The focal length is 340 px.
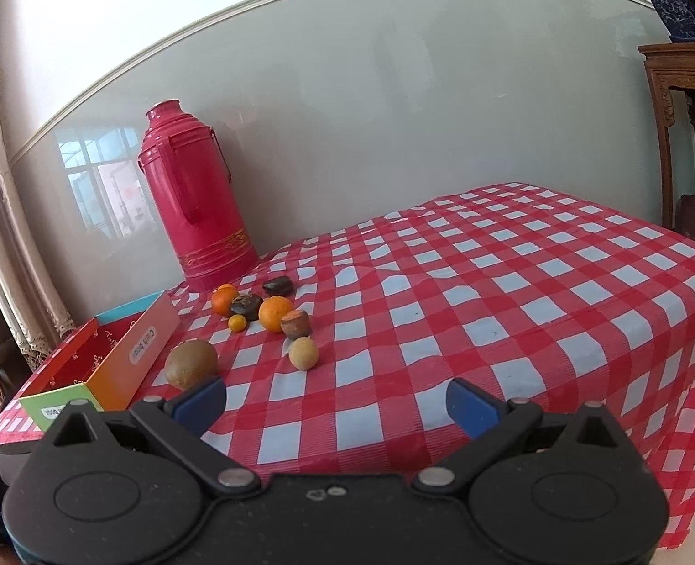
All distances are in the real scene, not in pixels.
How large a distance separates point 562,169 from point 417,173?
379 mm

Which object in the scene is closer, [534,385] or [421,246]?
[534,385]

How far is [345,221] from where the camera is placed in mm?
699

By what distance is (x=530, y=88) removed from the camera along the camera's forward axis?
59.8cm

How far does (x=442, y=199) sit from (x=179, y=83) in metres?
0.61

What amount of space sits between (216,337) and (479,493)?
0.39 metres

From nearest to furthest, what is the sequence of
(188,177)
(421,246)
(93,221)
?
(421,246) → (188,177) → (93,221)

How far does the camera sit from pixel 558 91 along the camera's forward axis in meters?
0.60

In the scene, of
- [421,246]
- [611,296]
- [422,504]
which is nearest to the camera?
[422,504]

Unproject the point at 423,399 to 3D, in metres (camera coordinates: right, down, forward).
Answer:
(0.050, 0.076, 0.208)

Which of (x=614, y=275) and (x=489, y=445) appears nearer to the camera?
(x=489, y=445)

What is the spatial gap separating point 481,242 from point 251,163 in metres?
0.47

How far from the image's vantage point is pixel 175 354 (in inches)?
11.44

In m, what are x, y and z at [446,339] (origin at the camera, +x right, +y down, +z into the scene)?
(0.079, 0.044, 0.259)

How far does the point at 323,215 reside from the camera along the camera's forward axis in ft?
2.27

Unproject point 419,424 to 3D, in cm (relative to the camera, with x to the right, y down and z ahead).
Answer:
(4.4, 8.6, 19.0)

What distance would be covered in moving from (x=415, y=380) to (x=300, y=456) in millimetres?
94

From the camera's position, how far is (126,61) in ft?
1.72

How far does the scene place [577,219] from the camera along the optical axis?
389 millimetres

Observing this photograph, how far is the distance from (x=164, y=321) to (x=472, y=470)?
0.47 metres

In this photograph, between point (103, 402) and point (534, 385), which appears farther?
point (103, 402)

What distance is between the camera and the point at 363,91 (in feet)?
1.98

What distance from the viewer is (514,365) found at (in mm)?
205
